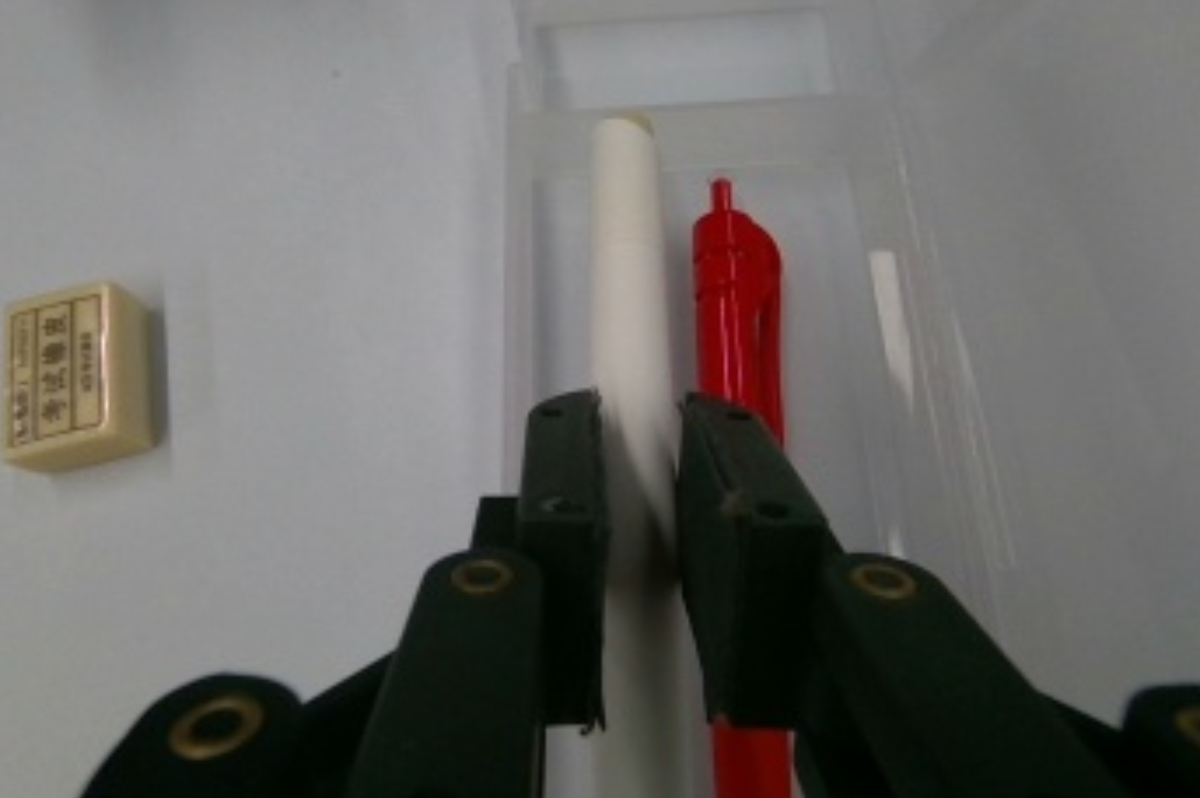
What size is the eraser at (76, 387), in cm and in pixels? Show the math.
Real span ≈ 3.4 cm
Endpoints: (76, 288), (76, 467)
Span in the image = 467 - 288 = 179 px
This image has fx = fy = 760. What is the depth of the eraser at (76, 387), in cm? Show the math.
Distance from the camera = focal length * real span / span in the image = 760 * 3.4 / 179 = 14.4 cm
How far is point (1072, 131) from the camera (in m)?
0.157
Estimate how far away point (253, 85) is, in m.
0.176
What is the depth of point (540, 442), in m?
0.087
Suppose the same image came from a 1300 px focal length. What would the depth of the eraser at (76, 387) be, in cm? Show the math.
Distance from the camera = focal length * real span / span in the image = 1300 * 3.4 / 179 = 24.7 cm
